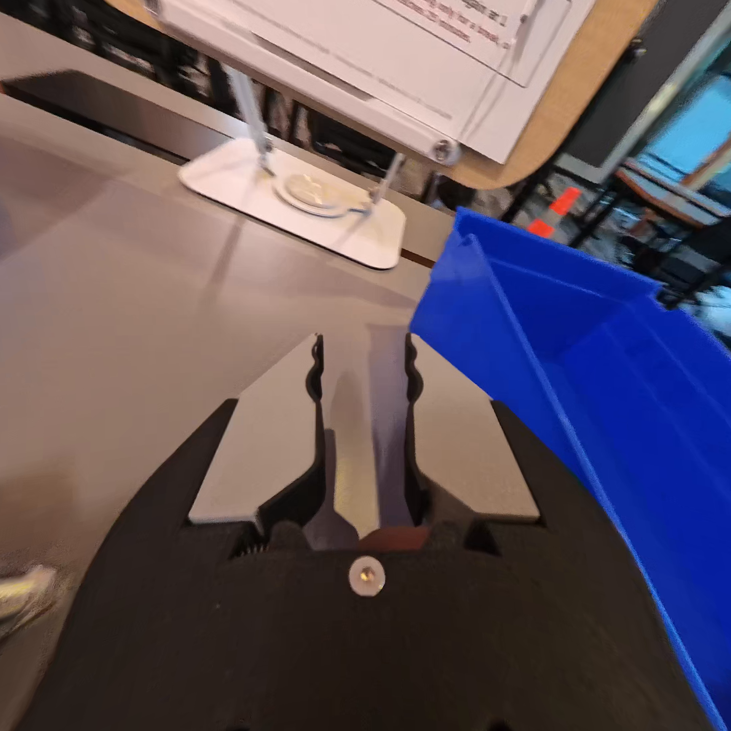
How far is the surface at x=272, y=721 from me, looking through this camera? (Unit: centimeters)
Close to 3.7 centimetres.
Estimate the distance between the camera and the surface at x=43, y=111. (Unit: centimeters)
That's 27.9 centimetres.
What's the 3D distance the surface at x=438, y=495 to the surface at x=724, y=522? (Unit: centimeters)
The distance is about 26.2 centimetres.
